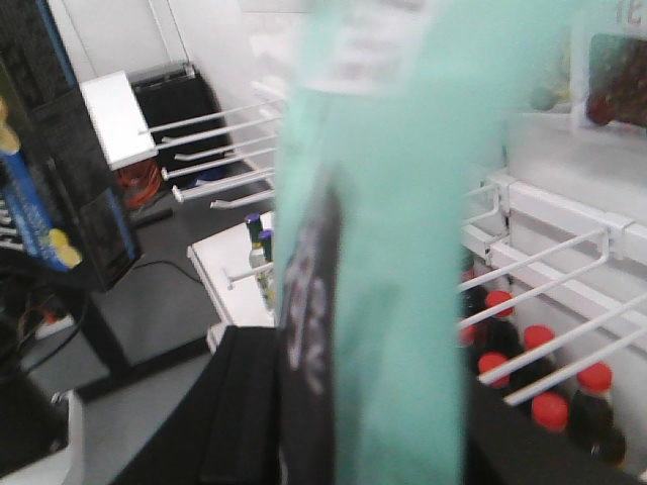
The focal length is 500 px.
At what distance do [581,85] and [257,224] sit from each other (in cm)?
61.8

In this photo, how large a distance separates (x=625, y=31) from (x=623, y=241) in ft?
0.640

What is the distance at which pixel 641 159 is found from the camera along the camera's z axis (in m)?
0.433

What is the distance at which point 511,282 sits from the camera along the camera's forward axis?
693 mm

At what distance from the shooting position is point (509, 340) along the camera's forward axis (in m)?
0.647

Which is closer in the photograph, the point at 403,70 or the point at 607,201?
the point at 403,70

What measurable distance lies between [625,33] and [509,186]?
0.788 feet

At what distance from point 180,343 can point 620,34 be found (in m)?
1.612

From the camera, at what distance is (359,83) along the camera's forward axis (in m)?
0.073

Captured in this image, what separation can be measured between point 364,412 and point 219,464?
21mm

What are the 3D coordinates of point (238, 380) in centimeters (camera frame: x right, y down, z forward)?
(-1.5, 2.7, 8.9)

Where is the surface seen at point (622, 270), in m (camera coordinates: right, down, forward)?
(0.295, 0.042, 0.495)

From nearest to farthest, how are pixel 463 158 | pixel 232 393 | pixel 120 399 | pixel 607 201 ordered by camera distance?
1. pixel 463 158
2. pixel 232 393
3. pixel 607 201
4. pixel 120 399

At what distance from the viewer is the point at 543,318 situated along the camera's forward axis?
2.127 ft

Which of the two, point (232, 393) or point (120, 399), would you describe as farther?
point (120, 399)

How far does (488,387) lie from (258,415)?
0.038 m

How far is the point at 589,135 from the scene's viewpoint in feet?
1.354

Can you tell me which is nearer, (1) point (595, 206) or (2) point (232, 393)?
(2) point (232, 393)

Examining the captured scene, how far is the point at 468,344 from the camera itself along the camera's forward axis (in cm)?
62.4

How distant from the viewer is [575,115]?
0.416 metres

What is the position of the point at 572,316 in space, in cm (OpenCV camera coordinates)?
(29.7, 10.6, 59.5)

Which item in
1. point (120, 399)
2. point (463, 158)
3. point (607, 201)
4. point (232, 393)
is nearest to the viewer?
point (463, 158)

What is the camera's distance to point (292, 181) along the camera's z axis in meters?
0.084
